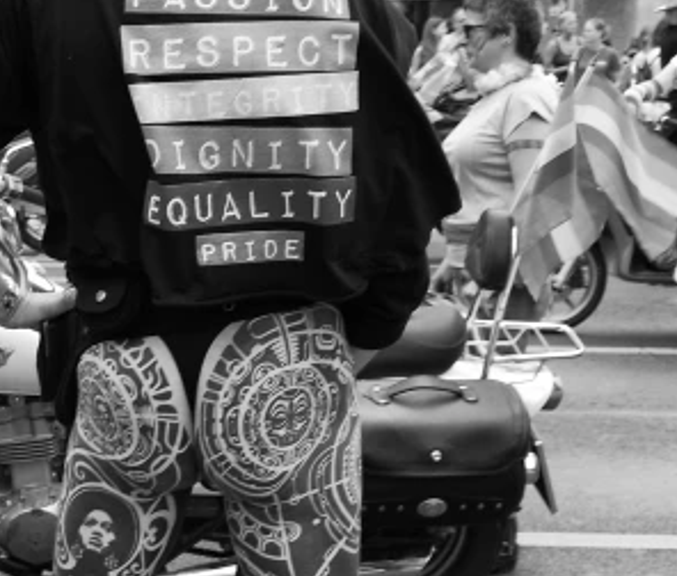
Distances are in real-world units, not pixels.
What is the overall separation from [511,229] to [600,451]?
2.67 metres

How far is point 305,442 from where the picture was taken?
2406mm

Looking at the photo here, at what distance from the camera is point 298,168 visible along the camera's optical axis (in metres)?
2.34

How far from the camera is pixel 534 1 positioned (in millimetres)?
7275

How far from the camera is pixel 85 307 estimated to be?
7.82 feet

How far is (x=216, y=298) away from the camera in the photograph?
2313 mm

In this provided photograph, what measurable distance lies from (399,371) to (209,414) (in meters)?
2.15

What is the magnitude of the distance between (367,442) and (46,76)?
206 centimetres

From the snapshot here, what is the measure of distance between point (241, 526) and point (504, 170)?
5073 millimetres

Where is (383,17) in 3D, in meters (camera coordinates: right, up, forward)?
(0.06, 0.35, 2.41)

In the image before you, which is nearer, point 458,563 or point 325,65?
point 325,65

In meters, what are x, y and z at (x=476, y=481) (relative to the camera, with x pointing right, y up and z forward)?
(0.31, -0.44, 4.22)

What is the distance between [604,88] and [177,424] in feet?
17.4

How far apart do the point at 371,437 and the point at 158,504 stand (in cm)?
178

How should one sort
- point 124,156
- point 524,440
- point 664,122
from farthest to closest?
point 664,122
point 524,440
point 124,156

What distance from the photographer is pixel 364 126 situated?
240 cm

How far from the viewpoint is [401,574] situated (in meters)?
4.61

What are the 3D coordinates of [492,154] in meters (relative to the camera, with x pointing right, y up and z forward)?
(0.61, 0.53, 7.41)

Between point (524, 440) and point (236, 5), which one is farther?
point (524, 440)

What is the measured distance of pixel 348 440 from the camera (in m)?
2.47

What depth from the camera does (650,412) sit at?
7.77m

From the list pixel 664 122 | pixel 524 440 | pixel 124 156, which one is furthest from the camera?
pixel 664 122

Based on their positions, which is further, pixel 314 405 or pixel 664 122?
pixel 664 122
